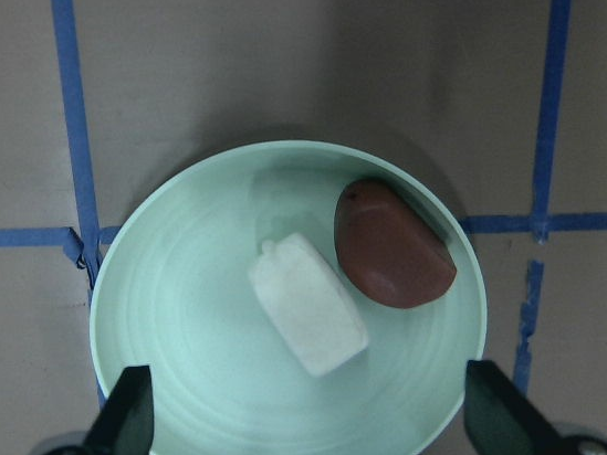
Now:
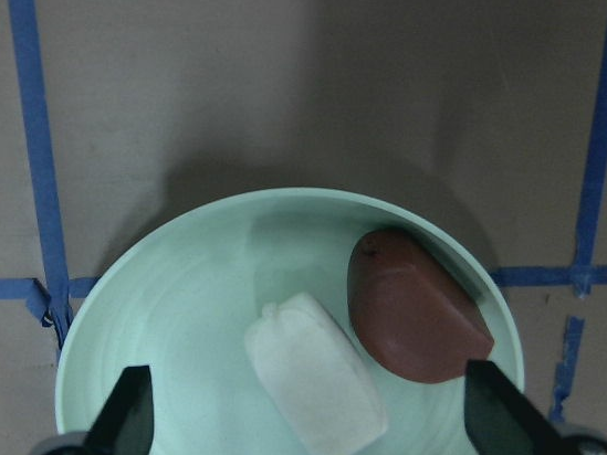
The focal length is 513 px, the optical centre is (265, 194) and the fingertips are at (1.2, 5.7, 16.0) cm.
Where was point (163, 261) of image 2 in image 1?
[177, 209]
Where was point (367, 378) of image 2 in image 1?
[349, 299]
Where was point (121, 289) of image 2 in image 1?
[143, 233]
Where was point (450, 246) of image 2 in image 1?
[422, 194]
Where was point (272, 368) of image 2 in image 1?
[270, 290]
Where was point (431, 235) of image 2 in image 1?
[406, 184]
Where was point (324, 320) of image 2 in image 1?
[313, 252]
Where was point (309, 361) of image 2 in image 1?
[300, 284]
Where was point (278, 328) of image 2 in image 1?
[275, 259]
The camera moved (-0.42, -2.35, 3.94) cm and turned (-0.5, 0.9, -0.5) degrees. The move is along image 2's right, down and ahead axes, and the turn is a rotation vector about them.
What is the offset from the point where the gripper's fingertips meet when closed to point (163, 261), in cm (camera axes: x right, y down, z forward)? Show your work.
Match in image 1: (177, 209)
Lens distortion: small
With the camera's turn undone = (177, 209) rotated by (0.5, -0.9, 0.5) degrees = (169, 204)
Shift in y = 204 - 261 = -57 px
Pixels from centre = 204 - 194 = 10 px
Depth = (focal length * move down - pixels from centre * move ahead) / shift = (513 * (-2.35) - 10 * 3.94) / (-57) = (-1205.55 - 39.4) / (-57) = -1244.95 / (-57) = 21.8 cm
Right of the camera = (x - centre x) * depth / focal length = (163 - 265) * 21.8 / 513 = -4.3 cm
Down from the camera = (y - centre y) * depth / focal length = (261 - 194) * 21.8 / 513 = 2.8 cm
Offset = (right, down, depth) - fingertips = (-4.3, 2.8, 21.8) - (1.2, 5.7, 16.0) = (-5.5, -2.9, 5.8) cm
Between the fingers? no
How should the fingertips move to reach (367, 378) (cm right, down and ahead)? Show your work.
Match in image 1: (349, 299)
Lens distortion: small
With the camera's turn undone = (349, 299) rotated by (0.5, -0.9, 0.5) degrees = (340, 295)
Shift in y = 295 - 378 = -83 px
Pixels from centre = 295 - 194 = 101 px
Depth = (focal length * move down - pixels from centre * move ahead) / shift = (513 * (-2.35) - 101 * 3.94) / (-83) = (-1205.55 - 397.94) / (-83) = -1603.49 / (-83) = 19.3 cm
Right of the camera = (x - centre x) * depth / focal length = (367 - 265) * 19.3 / 513 = 3.8 cm
Down from the camera = (y - centre y) * depth / focal length = (378 - 194) * 19.3 / 513 = 6.9 cm
Offset = (right, down, depth) - fingertips = (3.8, 6.9, 19.3) - (1.2, 5.7, 16.0) = (2.6, 1.2, 3.3) cm
Between the fingers? no
